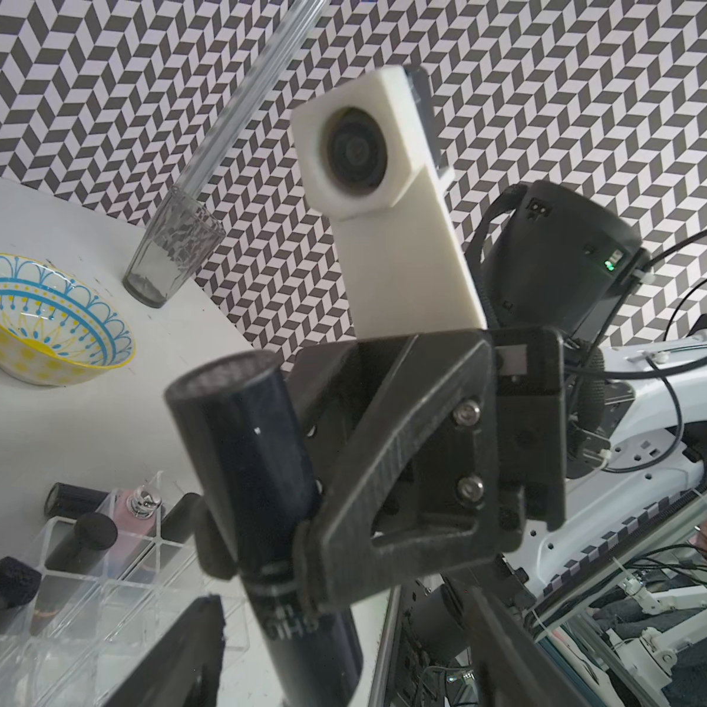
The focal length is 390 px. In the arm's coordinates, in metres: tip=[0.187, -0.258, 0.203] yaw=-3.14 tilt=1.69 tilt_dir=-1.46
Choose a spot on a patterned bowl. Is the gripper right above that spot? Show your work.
Patterned bowl: pixel (48, 330)
Spot straight below the gripper: (330, 604)
Offset right in the image ≈ -0.197 m
Offset up in the image ≈ 0.276 m
Image right, in the arm's axes = (cos(yaw), sin(yaw)) = (cos(-3.14), sin(-3.14)) = (-1.000, -0.002)
Image up, in the arm's axes = (-sin(yaw), cos(yaw)) = (0.002, -1.000)
Move = offset right × image right + offset up × image up = -0.197 × (-1.000, -0.002) + 0.276 × (0.002, -1.000) = (0.198, -0.276) m
Target = tip + move = (0.187, -0.258) + (0.198, -0.276) = (0.385, -0.534) m
Length of the move = √(0.198² + (-0.276)²) = 0.340 m
Lined up (within 0.02 m)? 0.340 ≥ 0.02, so no
